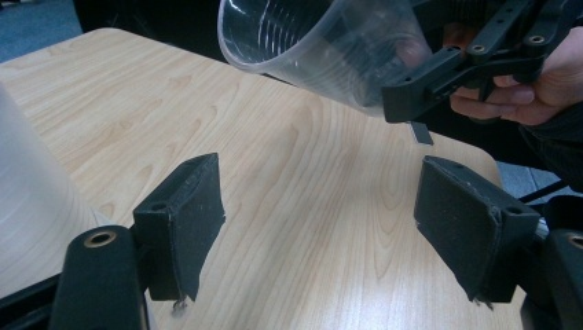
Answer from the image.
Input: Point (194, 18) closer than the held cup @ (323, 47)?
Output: Nope.
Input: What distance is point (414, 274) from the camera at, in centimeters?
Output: 24.2 cm.
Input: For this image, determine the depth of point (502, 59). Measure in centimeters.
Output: 13.7 cm.
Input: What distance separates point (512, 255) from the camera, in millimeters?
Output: 61 mm.
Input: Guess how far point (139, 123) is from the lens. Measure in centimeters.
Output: 31.8 cm.
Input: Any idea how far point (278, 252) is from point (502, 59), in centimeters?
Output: 18.8 cm.
